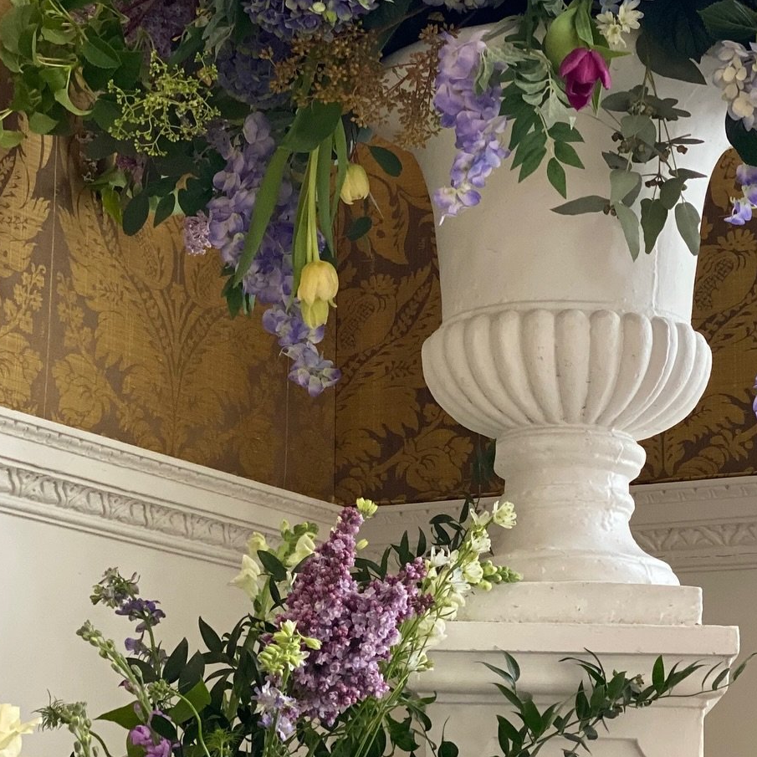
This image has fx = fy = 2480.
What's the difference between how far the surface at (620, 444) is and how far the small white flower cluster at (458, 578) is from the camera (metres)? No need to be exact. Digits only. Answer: 0.4
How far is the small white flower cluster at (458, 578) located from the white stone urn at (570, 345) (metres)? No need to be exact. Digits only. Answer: 0.4
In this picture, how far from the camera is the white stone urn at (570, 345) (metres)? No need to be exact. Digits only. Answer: 2.2
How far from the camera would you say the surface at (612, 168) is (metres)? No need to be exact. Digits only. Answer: 2.2
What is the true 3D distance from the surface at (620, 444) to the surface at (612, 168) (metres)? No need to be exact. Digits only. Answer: 0.3
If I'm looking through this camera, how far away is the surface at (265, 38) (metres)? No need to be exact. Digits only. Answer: 2.2
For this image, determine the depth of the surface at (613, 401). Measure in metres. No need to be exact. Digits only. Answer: 2.3
